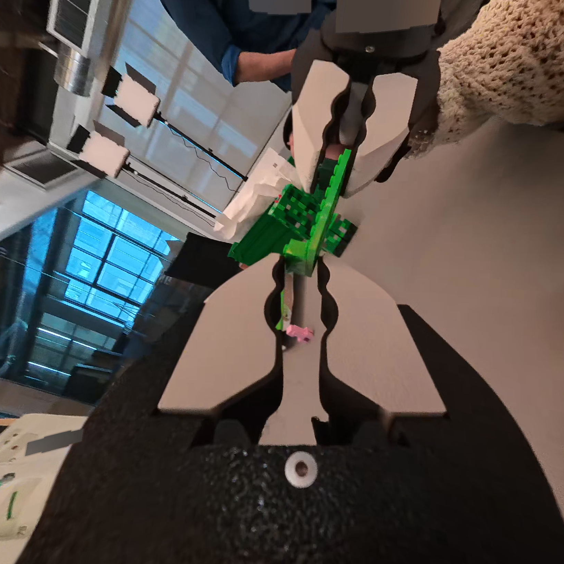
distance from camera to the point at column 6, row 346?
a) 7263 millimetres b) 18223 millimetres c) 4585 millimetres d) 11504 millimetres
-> c)
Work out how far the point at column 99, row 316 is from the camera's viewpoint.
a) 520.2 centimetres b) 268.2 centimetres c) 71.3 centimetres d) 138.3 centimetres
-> a)
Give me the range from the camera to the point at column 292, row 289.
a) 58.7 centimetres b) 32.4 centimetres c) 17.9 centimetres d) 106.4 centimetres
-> a)
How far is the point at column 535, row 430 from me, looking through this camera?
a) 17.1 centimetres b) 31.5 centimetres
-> a)
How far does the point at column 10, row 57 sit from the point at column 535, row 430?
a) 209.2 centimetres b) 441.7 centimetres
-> b)
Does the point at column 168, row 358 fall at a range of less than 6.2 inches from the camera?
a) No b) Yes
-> b)
